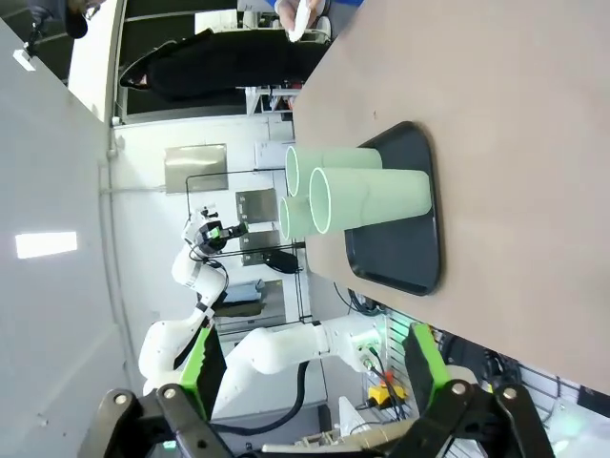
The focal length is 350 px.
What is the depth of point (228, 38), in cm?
204.8
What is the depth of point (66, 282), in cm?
249.6
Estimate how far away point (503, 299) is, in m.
0.348
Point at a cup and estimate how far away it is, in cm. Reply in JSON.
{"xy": [348, 197], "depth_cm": 41.6}
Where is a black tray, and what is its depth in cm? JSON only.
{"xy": [395, 253], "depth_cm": 59.0}
